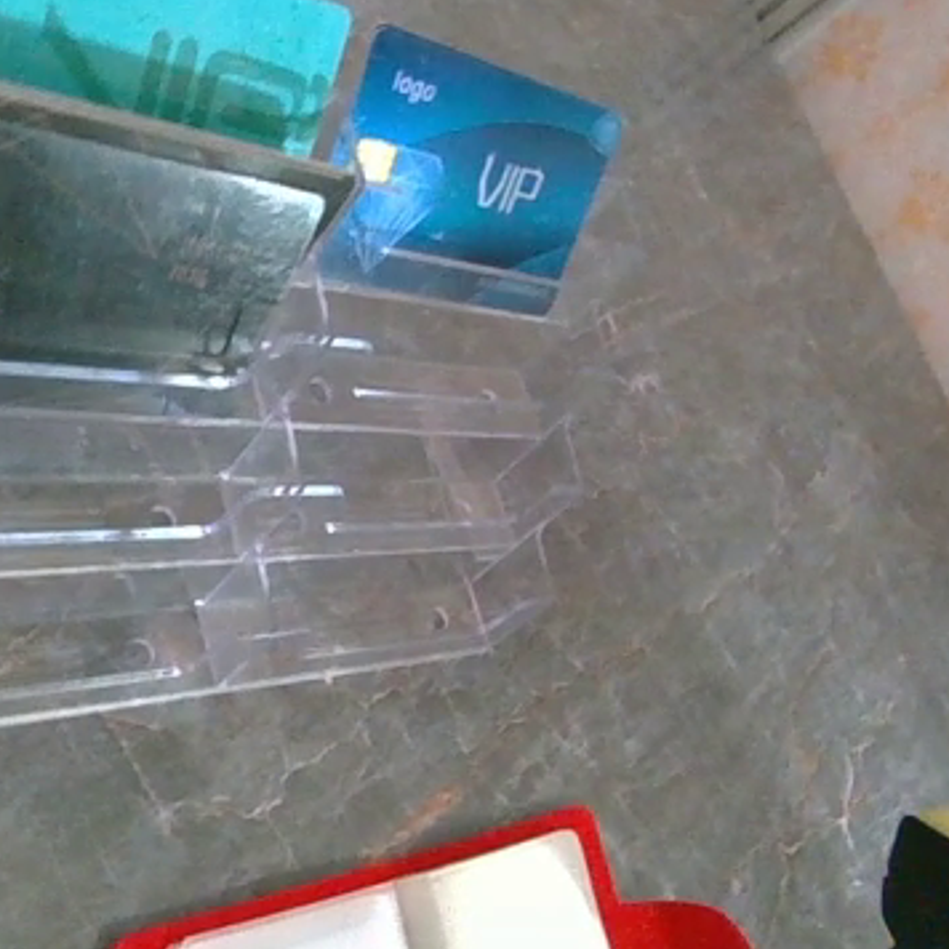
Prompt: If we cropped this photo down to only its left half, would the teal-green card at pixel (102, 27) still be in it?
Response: Yes.

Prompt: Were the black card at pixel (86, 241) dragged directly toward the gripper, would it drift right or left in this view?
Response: Right.

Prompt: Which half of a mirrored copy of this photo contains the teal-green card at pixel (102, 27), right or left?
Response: Right.

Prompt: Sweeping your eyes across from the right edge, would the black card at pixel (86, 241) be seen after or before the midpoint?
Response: After.

